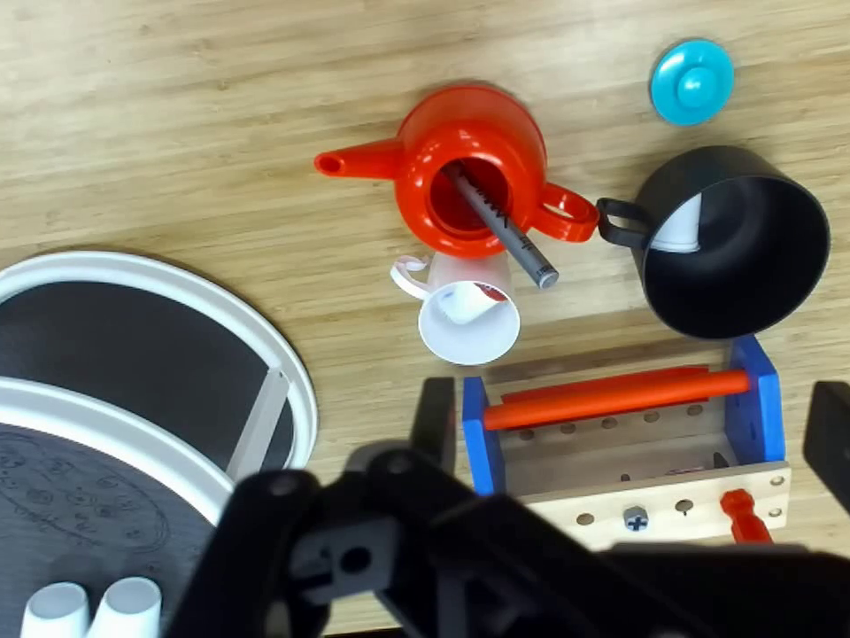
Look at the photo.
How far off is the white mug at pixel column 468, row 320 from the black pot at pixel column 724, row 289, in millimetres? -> About 204 mm.
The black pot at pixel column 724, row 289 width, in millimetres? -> About 125 mm.
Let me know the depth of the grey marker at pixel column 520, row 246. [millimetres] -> About 395 mm.
